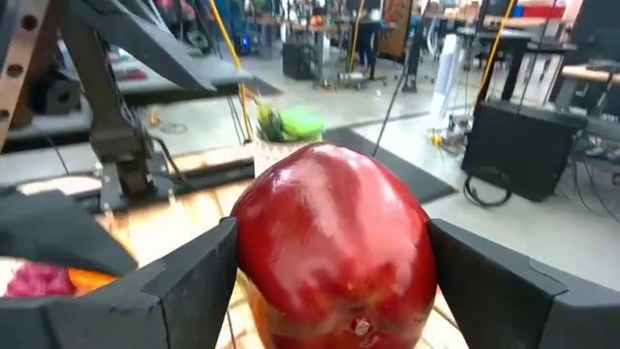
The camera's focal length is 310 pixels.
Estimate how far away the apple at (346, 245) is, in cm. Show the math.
True size ≈ 6.0 cm
Edges: (237, 245), (430, 245)
Apparent size = 430 - 237 = 193 px
Depth = focal length × true size / apparent size = 310 × 6.0 / 193 = 9.6 cm
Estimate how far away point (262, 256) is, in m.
0.09
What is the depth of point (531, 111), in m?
2.05
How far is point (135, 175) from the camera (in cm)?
56.8
